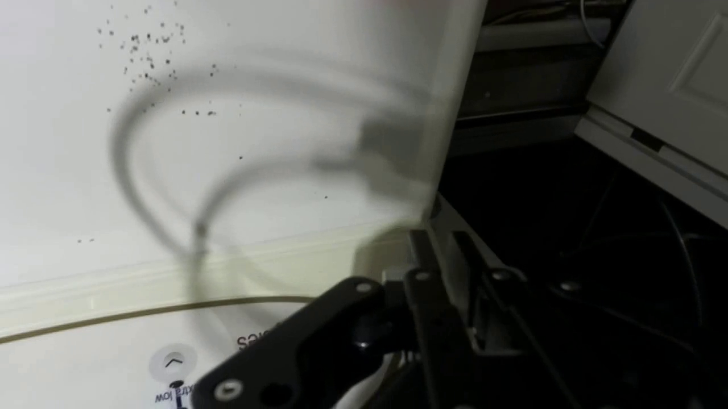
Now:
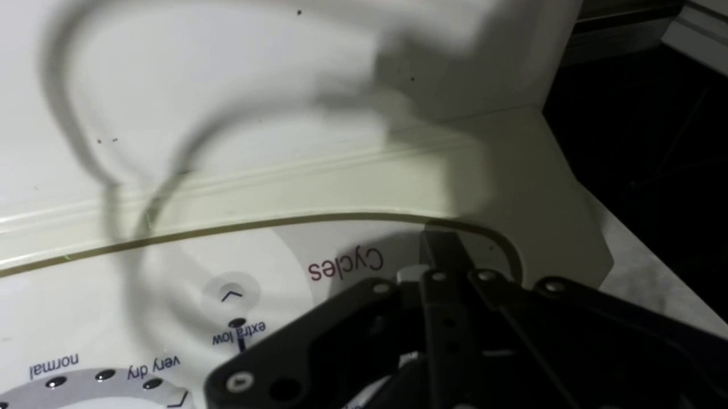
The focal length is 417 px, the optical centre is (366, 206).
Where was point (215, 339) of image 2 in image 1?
[157, 398]
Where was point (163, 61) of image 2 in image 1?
[139, 187]
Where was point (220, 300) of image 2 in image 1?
[165, 366]
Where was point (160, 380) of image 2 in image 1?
out of view
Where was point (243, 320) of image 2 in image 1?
[181, 382]
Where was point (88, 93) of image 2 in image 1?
[79, 207]
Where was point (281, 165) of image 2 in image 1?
[223, 256]
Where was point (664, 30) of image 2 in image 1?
[575, 124]
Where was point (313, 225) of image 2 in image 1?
[244, 306]
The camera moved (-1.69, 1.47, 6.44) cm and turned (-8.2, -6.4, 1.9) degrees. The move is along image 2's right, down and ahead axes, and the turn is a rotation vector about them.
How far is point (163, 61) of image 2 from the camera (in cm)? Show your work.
In image 1: (139, 187)
Lens distortion: small
Corrected for the turn = (139, 187) rotated by (8.2, 6.4, -1.9) degrees = (192, 136)
Parallax in y = 136 - 61 = 75 px
Pixels from centre = 136 - 206 = -70 px
Depth = (focal length * move down - pixels from centre * move ahead) / parallax = (417 * 1.47 - (-70) * 6.44) / 75 = (612.99 - (-450.8)) / 75 = 1063.79 / 75 = 14.2 cm
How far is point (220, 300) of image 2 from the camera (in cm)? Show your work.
In image 1: (165, 366)
Lens distortion: small
Corrected for the turn = (165, 366) rotated by (8.2, 6.4, -1.9) degrees = (231, 300)
Parallax in x = 231 - 220 = 11 px
Pixels from centre = 231 - 366 = -135 px
Depth = (focal length * move right - pixels from centre * move ahead) / parallax = (417 * (-1.69) - (-135) * 6.44) / 11 = (-704.73 - (-869.4)) / 11 = 164.67 / 11 = 15.0 cm
